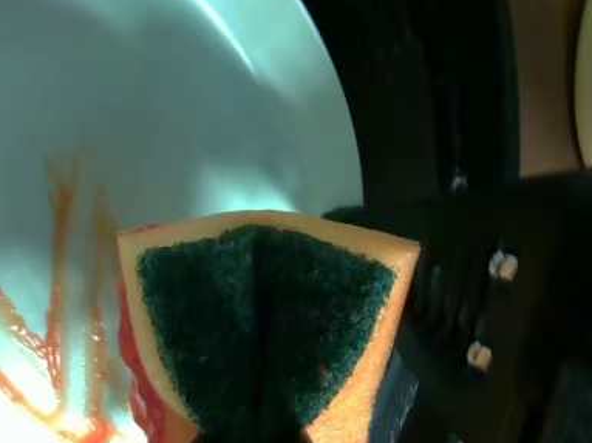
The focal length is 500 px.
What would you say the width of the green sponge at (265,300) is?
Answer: roughly 3.6 centimeters
